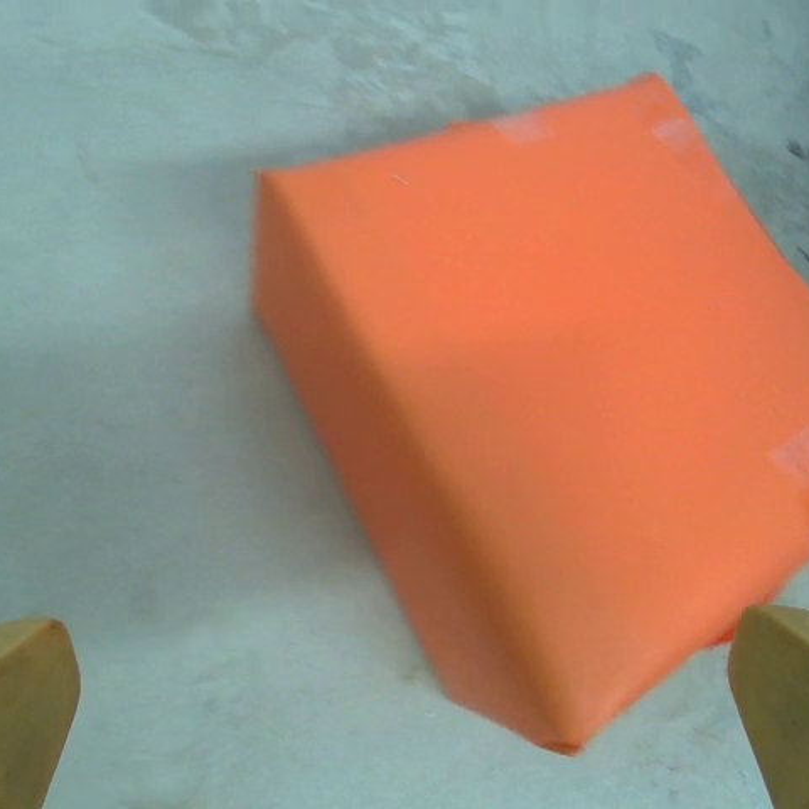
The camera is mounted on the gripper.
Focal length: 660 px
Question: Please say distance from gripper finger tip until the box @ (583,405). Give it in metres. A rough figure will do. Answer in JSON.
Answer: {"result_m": 0.09}

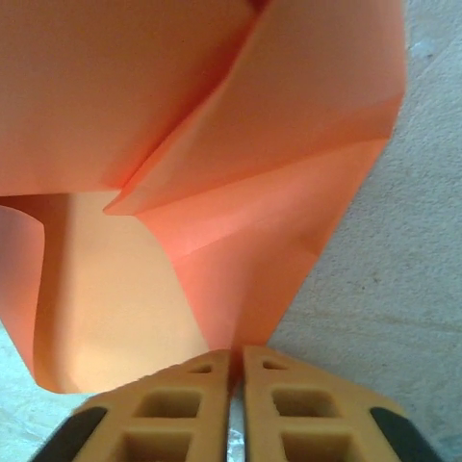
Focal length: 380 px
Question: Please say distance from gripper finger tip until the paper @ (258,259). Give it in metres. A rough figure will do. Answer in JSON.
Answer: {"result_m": 0.03}

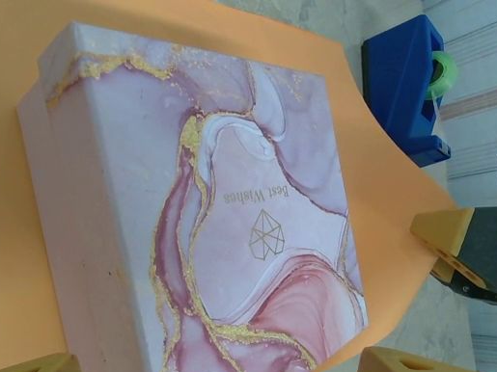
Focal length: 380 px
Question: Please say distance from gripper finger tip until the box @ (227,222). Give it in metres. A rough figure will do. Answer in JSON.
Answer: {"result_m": 0.07}

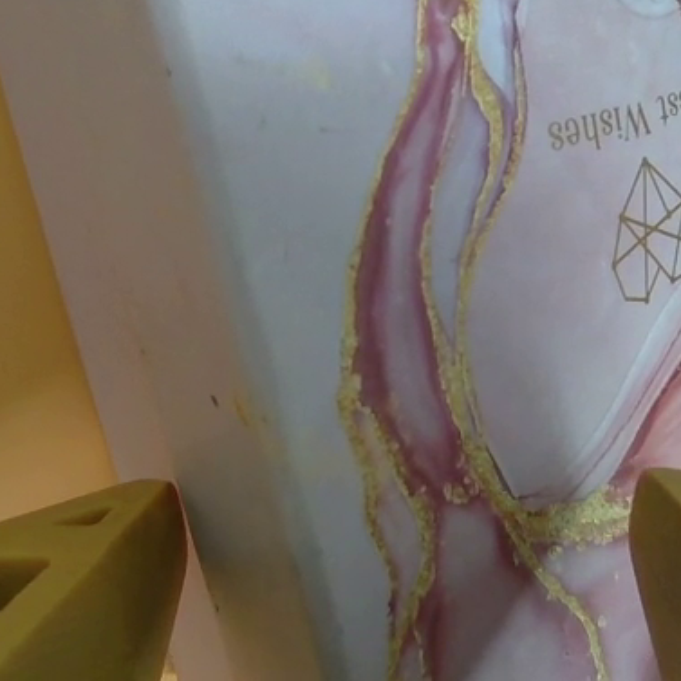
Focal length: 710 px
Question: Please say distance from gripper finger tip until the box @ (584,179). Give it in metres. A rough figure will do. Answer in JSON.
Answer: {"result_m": 0.05}

